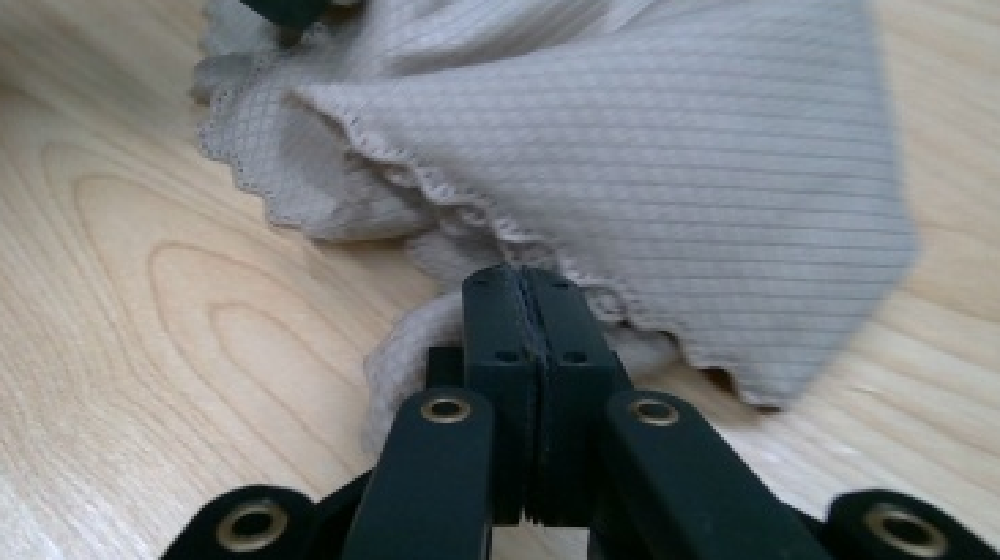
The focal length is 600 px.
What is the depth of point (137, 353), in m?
0.12
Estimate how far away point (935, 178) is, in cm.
14.8
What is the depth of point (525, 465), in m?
0.07
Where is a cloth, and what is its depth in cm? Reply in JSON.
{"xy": [654, 121], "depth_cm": 8.7}
